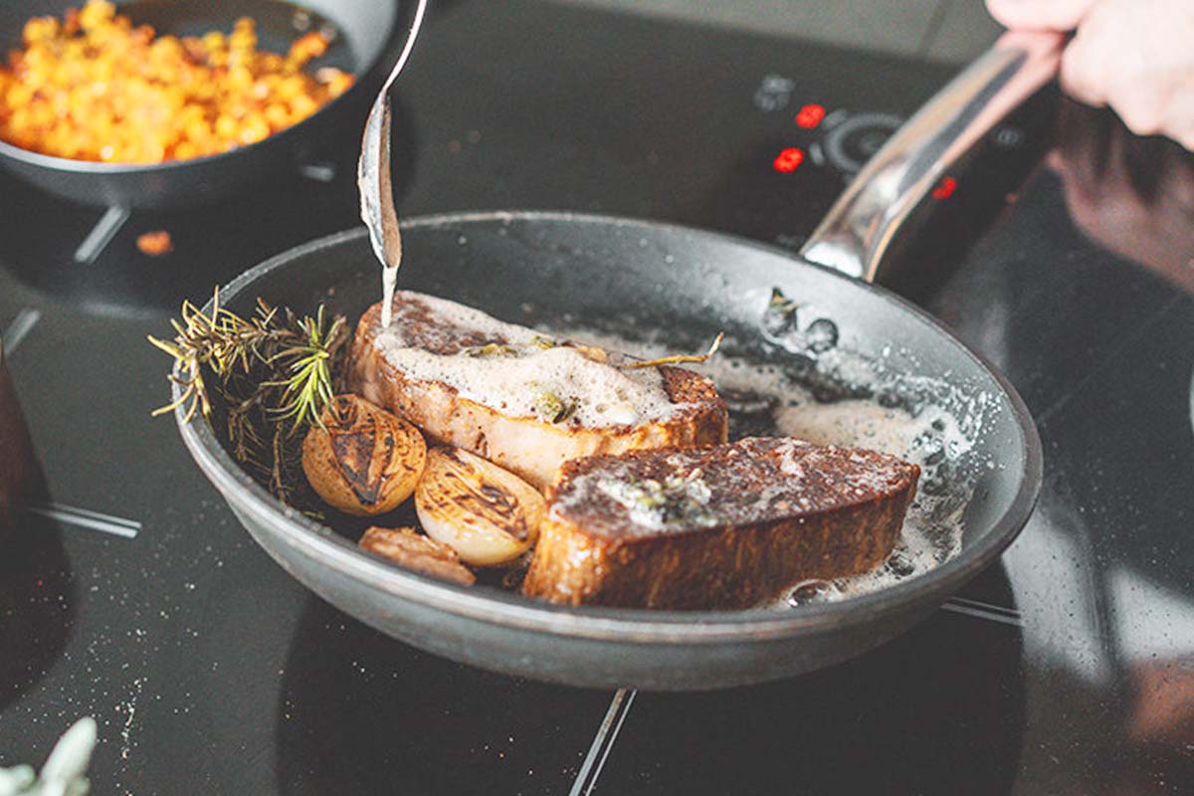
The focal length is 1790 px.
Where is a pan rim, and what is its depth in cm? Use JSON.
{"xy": [614, 616], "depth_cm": 50.3}
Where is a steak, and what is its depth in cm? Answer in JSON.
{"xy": [716, 524], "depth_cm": 55.2}
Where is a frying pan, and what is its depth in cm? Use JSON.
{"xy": [665, 308], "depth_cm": 70.3}
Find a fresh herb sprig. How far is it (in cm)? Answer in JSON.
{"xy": [257, 378], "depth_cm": 61.3}
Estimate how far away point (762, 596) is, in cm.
57.4
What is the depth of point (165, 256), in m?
0.786
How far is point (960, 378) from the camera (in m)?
0.642
